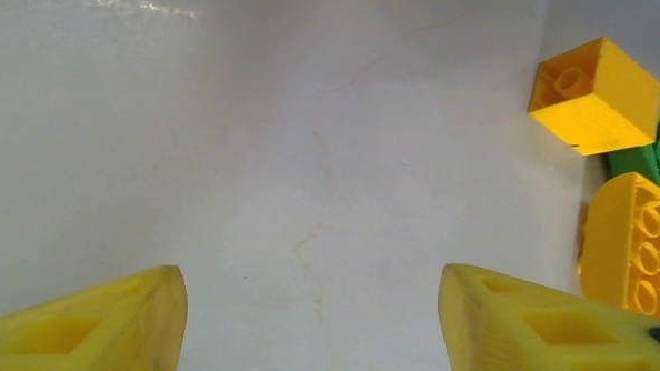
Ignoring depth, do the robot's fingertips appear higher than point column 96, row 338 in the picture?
yes
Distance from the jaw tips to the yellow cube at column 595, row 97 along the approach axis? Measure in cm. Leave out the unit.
9.1
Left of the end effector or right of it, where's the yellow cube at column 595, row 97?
right
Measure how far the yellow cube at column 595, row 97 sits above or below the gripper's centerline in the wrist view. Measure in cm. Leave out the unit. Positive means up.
0.8
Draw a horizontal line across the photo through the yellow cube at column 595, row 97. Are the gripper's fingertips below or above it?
below
